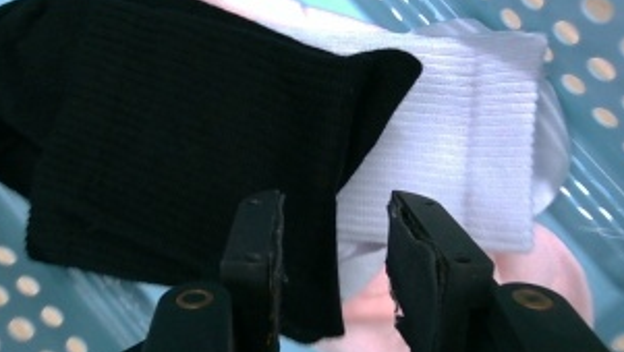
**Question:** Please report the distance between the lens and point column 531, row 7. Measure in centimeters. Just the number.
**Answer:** 14.4

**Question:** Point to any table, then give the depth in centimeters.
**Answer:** not in the image

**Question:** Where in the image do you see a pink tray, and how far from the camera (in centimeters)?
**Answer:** can't see any pink tray

